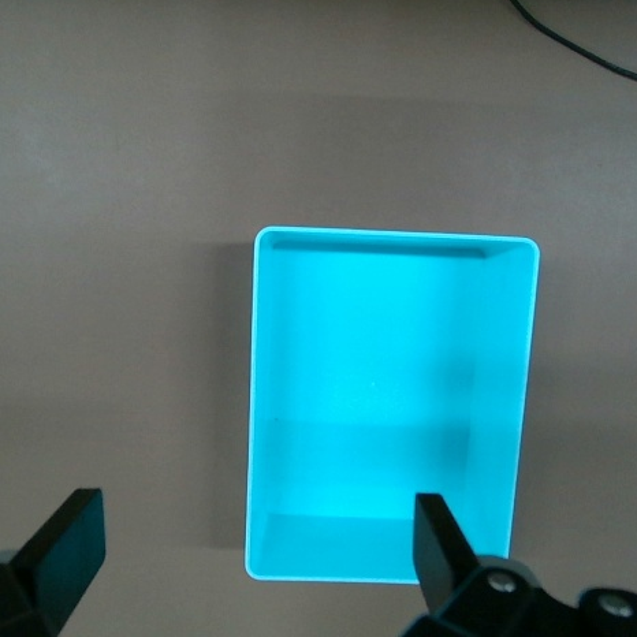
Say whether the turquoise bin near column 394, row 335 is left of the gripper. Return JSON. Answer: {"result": false}
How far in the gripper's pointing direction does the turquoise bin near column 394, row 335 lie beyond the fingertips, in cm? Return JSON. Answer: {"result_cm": 39.3}
